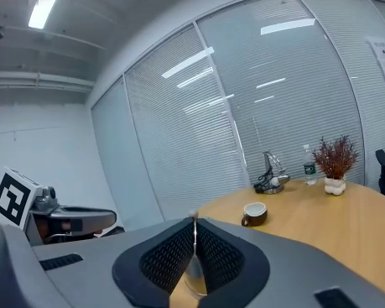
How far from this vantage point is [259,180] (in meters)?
0.930

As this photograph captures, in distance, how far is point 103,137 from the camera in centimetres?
176.7

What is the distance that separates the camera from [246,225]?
1.451 feet

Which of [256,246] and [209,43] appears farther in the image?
[209,43]

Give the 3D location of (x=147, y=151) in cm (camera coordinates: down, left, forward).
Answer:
(-2.8, 50.9, 138.5)

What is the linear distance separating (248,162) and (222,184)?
29.7 centimetres

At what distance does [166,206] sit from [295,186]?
4.154 ft

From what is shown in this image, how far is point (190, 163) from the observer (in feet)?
3.865

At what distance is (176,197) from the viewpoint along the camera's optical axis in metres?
1.307

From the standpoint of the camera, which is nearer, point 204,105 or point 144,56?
point 204,105

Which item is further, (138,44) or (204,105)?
(138,44)

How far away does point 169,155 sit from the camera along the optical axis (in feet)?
4.142

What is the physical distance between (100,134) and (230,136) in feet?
6.533

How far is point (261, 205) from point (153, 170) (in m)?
1.170

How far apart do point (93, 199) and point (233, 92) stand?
2432 millimetres

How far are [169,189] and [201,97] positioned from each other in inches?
38.33

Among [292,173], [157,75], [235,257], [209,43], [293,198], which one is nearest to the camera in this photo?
[235,257]

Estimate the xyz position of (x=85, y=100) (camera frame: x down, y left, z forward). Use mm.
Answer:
(-1034, 2053, 1933)

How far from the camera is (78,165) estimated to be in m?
1.663

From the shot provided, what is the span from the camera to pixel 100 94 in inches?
65.35

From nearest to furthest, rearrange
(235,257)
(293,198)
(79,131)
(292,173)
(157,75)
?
(235,257)
(293,198)
(292,173)
(157,75)
(79,131)

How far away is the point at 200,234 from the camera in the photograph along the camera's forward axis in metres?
0.095

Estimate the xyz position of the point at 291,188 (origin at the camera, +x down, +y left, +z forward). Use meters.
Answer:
(0.200, -0.575, 0.611)
